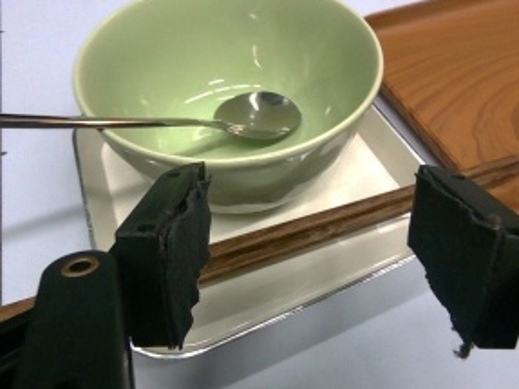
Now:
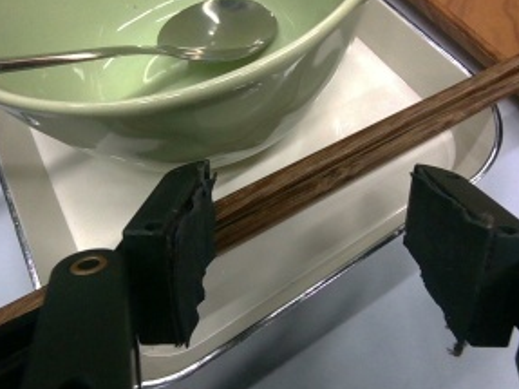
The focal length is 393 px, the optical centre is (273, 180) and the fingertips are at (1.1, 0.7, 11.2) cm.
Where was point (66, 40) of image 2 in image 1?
[148, 104]
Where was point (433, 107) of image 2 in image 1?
[403, 195]
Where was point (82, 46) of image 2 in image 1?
[158, 110]
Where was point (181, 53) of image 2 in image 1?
[228, 127]
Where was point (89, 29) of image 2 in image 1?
[167, 99]
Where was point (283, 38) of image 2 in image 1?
[303, 129]
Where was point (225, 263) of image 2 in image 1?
[231, 286]
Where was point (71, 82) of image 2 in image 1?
[142, 133]
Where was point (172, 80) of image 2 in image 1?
[216, 145]
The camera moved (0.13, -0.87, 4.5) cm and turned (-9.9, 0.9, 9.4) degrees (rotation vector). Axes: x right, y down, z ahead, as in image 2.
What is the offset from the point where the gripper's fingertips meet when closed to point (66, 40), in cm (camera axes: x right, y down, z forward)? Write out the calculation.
In image 1: (148, 104)
Lens distortion: small
Corrected for the turn = (148, 104) rotated by (9.9, -0.9, -9.4) degrees = (118, 54)
Parallax in x = 118 − 66 = 52 px
Pixels from centre = 118 − 273 = -155 px
Depth = (focal length × move right − pixels from centre × move ahead) / parallax = (393 × 0.13 − (-155) × 4.5) / 52 = (51.09 − (-697.5)) / 52 = 748.59 / 52 = 14.4 cm
Right of the camera = (x − centre x) × depth / focal length = (66 − 273) × 14.4 / 393 = -7.6 cm
Down from the camera = (y − centre y) × depth / focal length = (40 − 180) × 14.4 / 393 = -5.1 cm
From the fingertips = (right, down, depth) − fingertips = (-7.6, -5.1, 14.4) − (1.1, 0.7, 11.2) = (-8.7, -5.8, 3.2) cm
Is that point where the fingertips would close? no
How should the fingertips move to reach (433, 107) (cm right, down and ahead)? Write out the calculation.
In image 1: (403, 195)
Lens distortion: small
Corrected for the turn = (403, 195) rotated by (9.9, -0.9, -9.4) degrees = (393, 106)
Parallax in x = 393 − 433 = -40 px
Pixels from centre = 393 − 273 = 120 px
Depth = (focal length × move right − pixels from centre × move ahead) / parallax = (393 × 0.13 − 120 × 4.5) / (-40) = (51.09 − 540) / (-40) = -488.91 / (-40) = 12.2 cm
Right of the camera = (x − centre x) × depth / focal length = (433 − 273) × 12.2 / 393 = 5.0 cm
Down from the camera = (y − centre y) × depth / focal length = (107 − 180) × 12.2 / 393 = -2.3 cm
From the fingertips = (right, down, depth) − fingertips = (5.0, -2.3, 12.2) − (1.1, 0.7, 11.2) = (3.9, -3.0, 1.0) cm
Is that point where the fingertips would close? no
